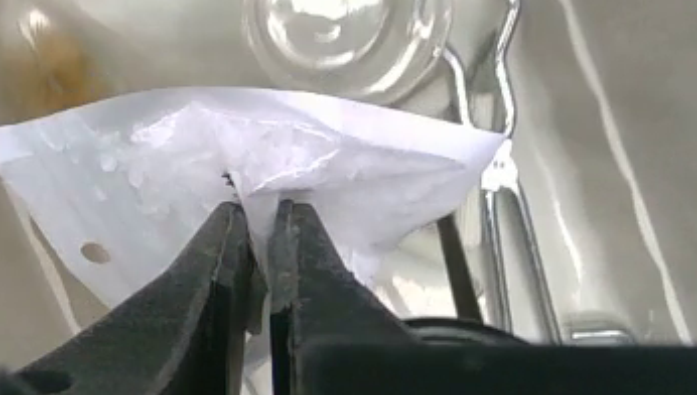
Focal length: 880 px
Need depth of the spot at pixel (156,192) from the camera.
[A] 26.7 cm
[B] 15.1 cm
[B] 15.1 cm
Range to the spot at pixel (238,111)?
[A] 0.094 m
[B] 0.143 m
[B] 0.143 m
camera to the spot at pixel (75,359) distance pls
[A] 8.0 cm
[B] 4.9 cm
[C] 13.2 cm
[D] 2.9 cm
[A] 8.0 cm
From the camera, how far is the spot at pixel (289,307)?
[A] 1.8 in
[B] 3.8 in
[B] 3.8 in
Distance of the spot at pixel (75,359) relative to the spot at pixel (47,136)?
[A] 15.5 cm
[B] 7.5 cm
[B] 7.5 cm
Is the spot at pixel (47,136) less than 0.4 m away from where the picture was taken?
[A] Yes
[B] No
[A] Yes
